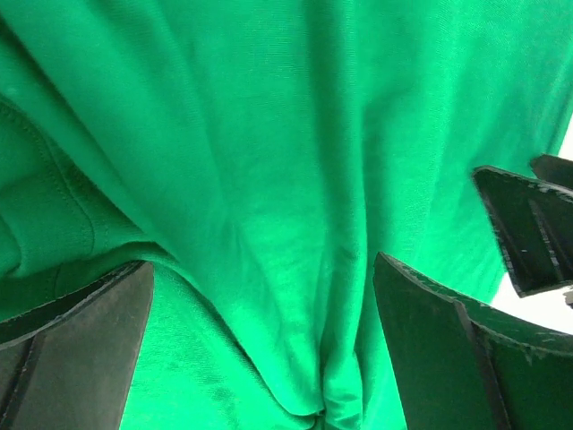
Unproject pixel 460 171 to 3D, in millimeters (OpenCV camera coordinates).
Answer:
(109, -27, 249)

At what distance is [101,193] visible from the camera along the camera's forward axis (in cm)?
12.5

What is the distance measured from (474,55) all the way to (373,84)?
7.7 centimetres

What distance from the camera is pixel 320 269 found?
7.93 inches

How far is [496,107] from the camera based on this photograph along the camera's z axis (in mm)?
246

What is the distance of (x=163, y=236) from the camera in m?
0.138

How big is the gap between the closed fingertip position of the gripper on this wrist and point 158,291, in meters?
0.043

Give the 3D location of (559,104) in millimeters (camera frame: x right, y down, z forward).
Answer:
(199, -81, 293)

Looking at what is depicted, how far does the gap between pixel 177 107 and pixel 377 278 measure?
9.3cm

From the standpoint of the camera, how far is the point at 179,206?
5.41 inches

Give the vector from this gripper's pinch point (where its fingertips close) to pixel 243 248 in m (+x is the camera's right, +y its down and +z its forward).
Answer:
(-0.009, -0.004, 0.019)

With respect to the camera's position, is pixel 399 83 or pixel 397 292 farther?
pixel 399 83

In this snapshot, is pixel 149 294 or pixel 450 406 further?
pixel 149 294

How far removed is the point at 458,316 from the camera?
8.8cm

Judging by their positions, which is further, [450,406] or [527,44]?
[527,44]

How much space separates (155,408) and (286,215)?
0.108m

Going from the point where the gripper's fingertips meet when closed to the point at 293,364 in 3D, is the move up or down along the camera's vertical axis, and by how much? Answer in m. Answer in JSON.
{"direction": "down", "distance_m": 0.062}

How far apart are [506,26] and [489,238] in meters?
0.148

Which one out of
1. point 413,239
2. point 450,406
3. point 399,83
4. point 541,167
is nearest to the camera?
point 450,406

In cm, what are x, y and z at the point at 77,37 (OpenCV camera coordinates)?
(-5.7, -4.8, 10.2)

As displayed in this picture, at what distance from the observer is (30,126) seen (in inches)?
4.27

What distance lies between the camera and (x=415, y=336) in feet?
0.356

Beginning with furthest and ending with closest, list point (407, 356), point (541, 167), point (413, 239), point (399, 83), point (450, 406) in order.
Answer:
point (541, 167) > point (413, 239) > point (399, 83) > point (407, 356) > point (450, 406)

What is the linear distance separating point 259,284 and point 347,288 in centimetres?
5.5

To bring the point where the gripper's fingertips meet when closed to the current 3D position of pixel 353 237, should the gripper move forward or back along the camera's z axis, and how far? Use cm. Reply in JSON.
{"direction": "forward", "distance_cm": 4.7}

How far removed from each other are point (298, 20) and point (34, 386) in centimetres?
13.6

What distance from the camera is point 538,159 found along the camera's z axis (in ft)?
0.994
